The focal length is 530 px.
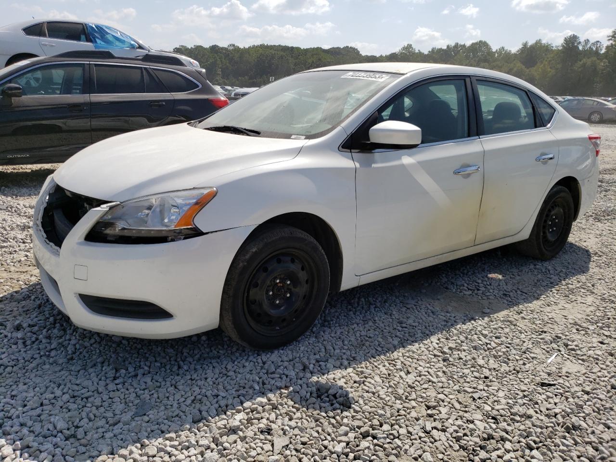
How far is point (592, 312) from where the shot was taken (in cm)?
394

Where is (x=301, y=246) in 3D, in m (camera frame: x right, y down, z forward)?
(-0.04, 0.09, 3.04)

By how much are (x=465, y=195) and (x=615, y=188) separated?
19.7ft

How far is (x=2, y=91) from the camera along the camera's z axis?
6.75 meters

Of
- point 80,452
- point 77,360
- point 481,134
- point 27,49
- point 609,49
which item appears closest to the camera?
point 80,452

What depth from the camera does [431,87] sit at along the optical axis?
12.5ft

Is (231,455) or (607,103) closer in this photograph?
(231,455)

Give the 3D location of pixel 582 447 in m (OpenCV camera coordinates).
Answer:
(1.30, 1.03, 2.49)

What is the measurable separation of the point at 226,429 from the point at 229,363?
0.58 metres

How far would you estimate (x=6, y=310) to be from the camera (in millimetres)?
3570

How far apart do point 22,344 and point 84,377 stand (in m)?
0.58

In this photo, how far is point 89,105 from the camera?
7227 mm

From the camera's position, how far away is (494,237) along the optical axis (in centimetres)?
429

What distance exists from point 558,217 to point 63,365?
14.1ft

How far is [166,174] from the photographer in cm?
278

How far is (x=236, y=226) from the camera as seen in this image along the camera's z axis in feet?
9.05

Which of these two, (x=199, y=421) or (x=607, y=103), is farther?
(x=607, y=103)

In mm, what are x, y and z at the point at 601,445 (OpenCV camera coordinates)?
(1401, 1025, 2510)

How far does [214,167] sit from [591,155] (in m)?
3.82

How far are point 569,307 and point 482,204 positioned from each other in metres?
1.03

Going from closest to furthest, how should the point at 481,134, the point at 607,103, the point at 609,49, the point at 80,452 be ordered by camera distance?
the point at 80,452, the point at 481,134, the point at 607,103, the point at 609,49

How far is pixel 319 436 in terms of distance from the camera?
246 centimetres
